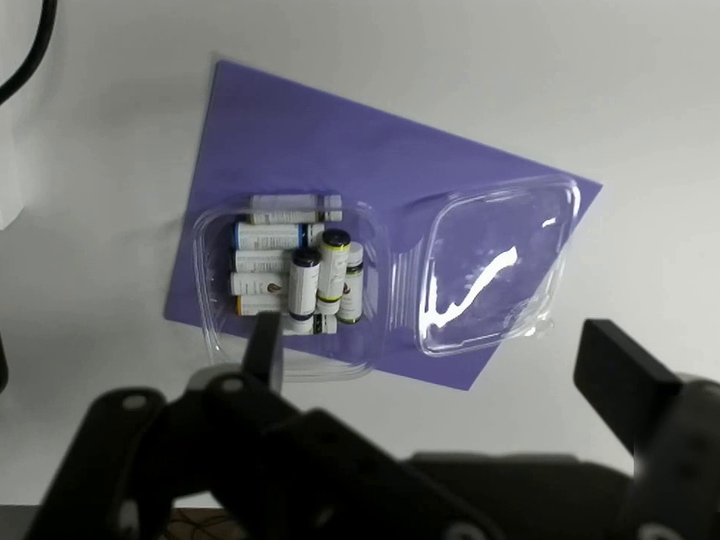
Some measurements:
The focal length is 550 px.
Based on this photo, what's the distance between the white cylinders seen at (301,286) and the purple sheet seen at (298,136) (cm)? 12.1 cm or so.
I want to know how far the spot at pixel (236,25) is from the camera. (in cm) Somewhere near 38.5 cm.
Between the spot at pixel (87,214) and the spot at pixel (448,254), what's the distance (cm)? Looks like 31.8 cm.
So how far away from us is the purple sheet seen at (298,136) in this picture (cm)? Estimated at 43.1 cm.
